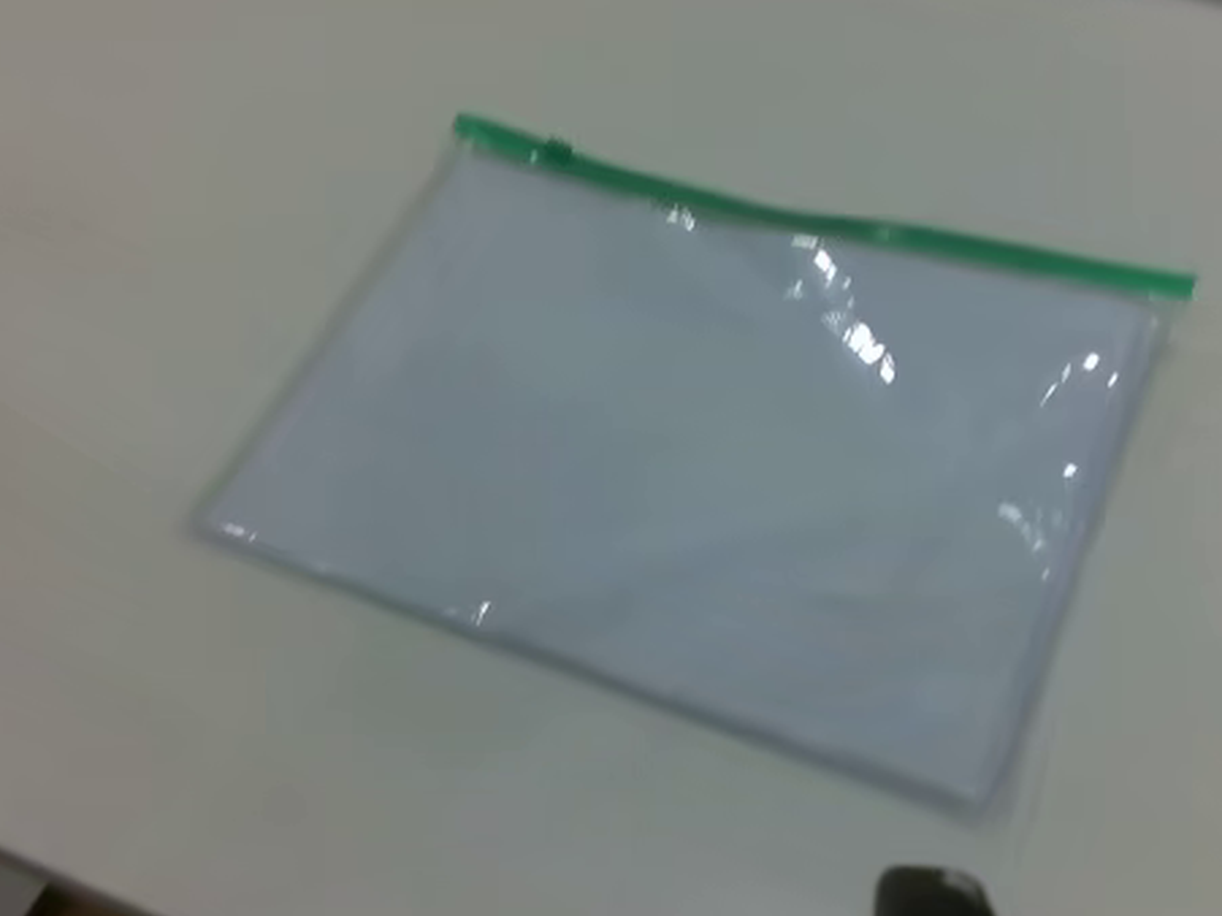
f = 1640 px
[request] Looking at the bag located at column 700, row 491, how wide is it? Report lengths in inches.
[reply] 12.2
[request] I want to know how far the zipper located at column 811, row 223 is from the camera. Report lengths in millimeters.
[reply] 692
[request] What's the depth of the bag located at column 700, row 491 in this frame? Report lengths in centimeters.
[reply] 61.9
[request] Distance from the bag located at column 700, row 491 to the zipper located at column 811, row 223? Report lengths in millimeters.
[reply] 144
